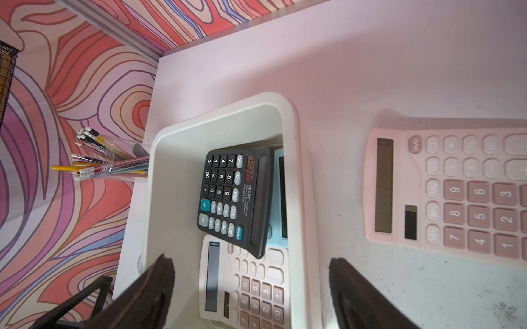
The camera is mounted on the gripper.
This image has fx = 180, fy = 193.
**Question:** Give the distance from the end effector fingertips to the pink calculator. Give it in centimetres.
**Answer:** 22.4 centimeters

